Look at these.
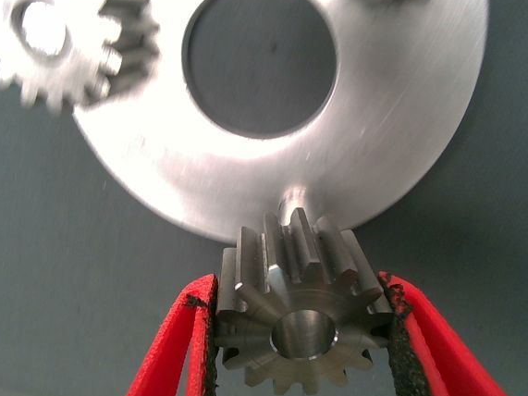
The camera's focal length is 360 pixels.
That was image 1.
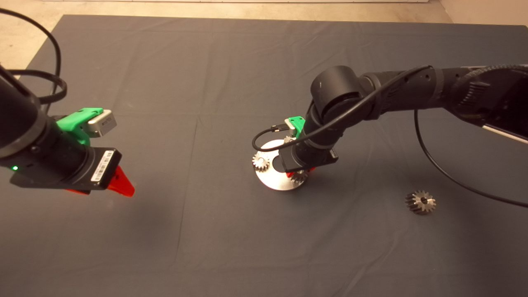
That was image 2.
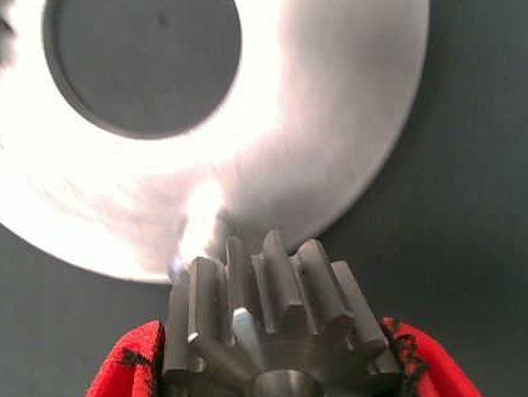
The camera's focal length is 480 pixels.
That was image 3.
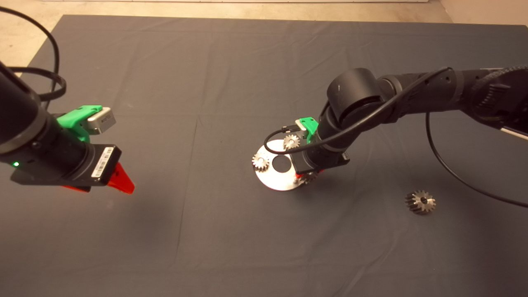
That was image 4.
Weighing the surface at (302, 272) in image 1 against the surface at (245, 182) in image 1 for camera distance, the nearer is the surface at (302, 272) in image 1.
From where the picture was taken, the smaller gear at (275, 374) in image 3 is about 8 cm away.
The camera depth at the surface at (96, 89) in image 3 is 13 cm.
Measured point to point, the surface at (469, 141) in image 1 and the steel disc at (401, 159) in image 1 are 3 cm apart.
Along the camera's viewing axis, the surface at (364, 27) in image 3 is 12 cm out.
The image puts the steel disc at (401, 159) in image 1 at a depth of 13 cm.
